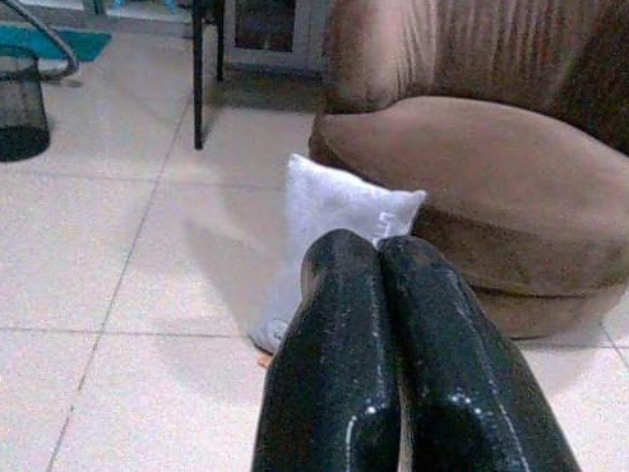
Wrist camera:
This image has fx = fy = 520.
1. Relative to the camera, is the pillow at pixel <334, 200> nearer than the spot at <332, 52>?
yep
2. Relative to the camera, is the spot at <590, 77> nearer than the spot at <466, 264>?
nope
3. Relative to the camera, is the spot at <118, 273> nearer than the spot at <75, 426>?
nope
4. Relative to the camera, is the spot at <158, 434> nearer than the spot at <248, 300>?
yep
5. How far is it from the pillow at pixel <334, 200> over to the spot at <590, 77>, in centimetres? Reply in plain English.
Measured point to point, the pillow at pixel <334, 200> and the spot at <590, 77> are 70.9 cm apart.
